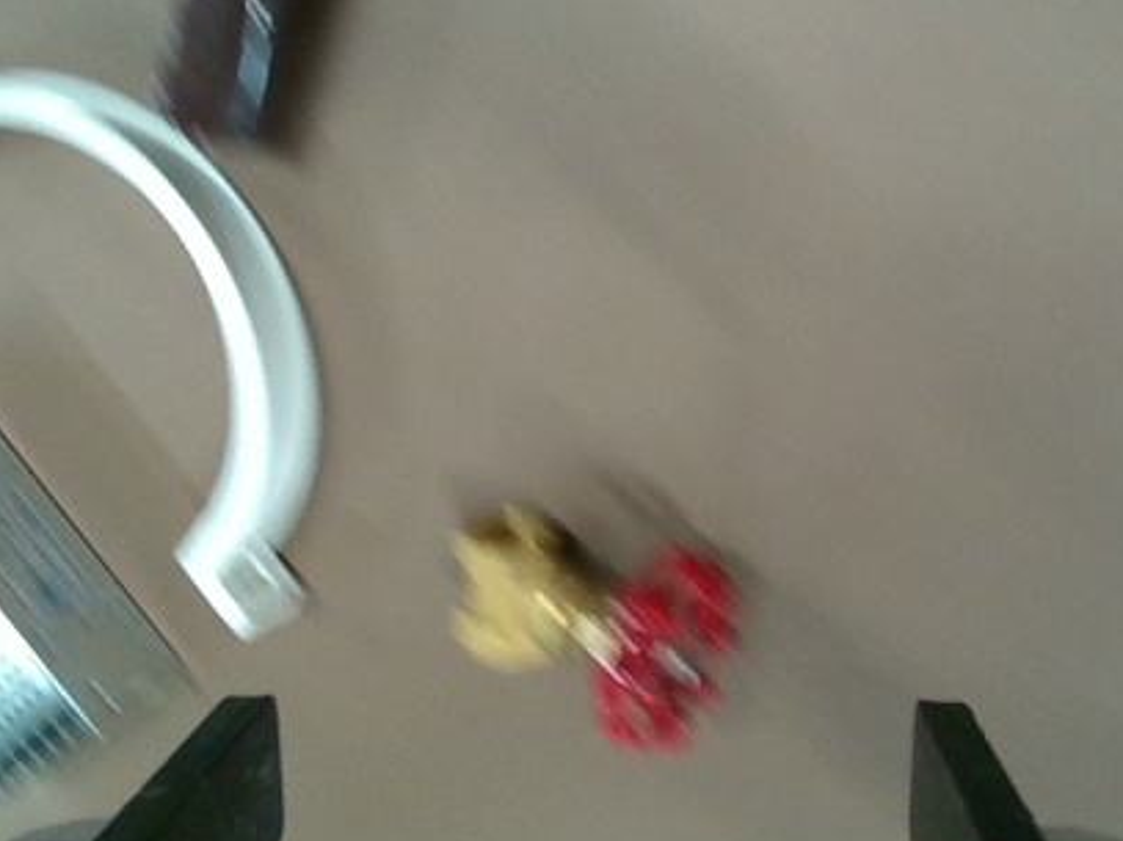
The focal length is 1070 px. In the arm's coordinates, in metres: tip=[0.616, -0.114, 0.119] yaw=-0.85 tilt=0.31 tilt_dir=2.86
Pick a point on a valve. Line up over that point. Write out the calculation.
Valve: pixel (649, 646)
Spot straight below the gripper: (746, 476)
Gap right in the image ≈ -0.017 m
Gap up in the image ≈ -0.030 m
Image right, in the arm's axes = (cos(yaw), sin(yaw)) = (cos(-0.85), sin(-0.85)) = (0.660, -0.751)
Image up, in the arm's axes = (-sin(yaw), cos(yaw)) = (0.751, 0.660)
Move = gap right × image right + gap up × image up = -0.017 × (0.660, -0.751) + (-0.030) × (0.751, 0.660) = (-0.034, -0.007) m
Target = tip + move = (0.616, -0.114) + (-0.034, -0.007) = (0.582, -0.121) m
Length of the move = √((-0.034)² + (-0.007)²) = 0.035 m
Lined up already (within 0.02 m)? 0.035 ≥ 0.02, so no
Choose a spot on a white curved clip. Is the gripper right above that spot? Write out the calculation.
White curved clip: pixel (255, 329)
Spot straight below the gripper: (746, 476)
Gap right in the image ≈ -0.130 m
Gap up in the image ≈ 0.038 m
Image right, in the arm's axes = (cos(yaw), sin(yaw)) = (cos(-0.85), sin(-0.85)) = (0.660, -0.751)
Image up, in the arm's axes = (-sin(yaw), cos(yaw)) = (0.751, 0.660)
Move = gap right × image right + gap up × image up = -0.130 × (0.660, -0.751) + 0.038 × (0.751, 0.660) = (-0.057, 0.123) m
Target = tip + move = (0.616, -0.114) + (-0.057, 0.123) = (0.559, 0.009) m
Length of the move = √((-0.057)² + 0.123²) = 0.136 m
Lined up (within 0.02 m)? 0.136 ≥ 0.02, so no
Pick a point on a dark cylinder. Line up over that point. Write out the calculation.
Dark cylinder: pixel (246, 23)
Spot straight below the gripper: (746, 476)
Gap right in the image ≈ -0.120 m
Gap up in the image ≈ 0.116 m
Image right, in the arm's axes = (cos(yaw), sin(yaw)) = (cos(-0.85), sin(-0.85)) = (0.660, -0.751)
Image up, in the arm's axes = (-sin(yaw), cos(yaw)) = (0.751, 0.660)
Move = gap right × image right + gap up × image up = -0.120 × (0.660, -0.751) + 0.116 × (0.751, 0.660) = (0.008, 0.167) m
Target = tip + move = (0.616, -0.114) + (0.008, 0.167) = (0.624, 0.053) m
Length of the move = √(0.008² + 0.167²) = 0.167 m
Lined up already (within 0.02 m)? 0.167 ≥ 0.02, so no
